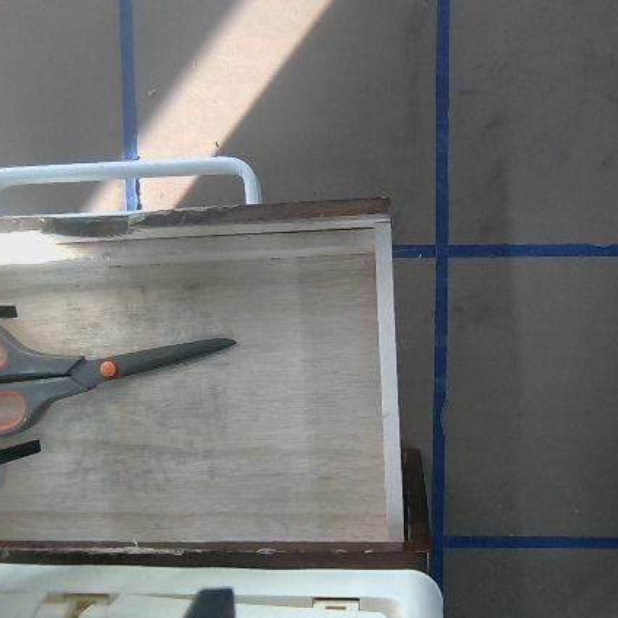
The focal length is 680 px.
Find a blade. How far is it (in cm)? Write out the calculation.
Pixel: (89, 372)
Endpoints: (72, 376), (224, 349)
Span in the image = sqrt((224 - 72)^2 + (376 - 349)^2) = 154 px
Actual span ≈ 9.5 cm
Distance from the camera = focal length * actual span / span in the image = 680 * 9.5 / 154 = 41.9 cm
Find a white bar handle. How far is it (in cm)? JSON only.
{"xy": [2, 178], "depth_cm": 38.9}
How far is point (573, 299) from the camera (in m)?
0.531
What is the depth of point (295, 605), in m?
0.318
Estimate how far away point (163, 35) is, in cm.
51.5
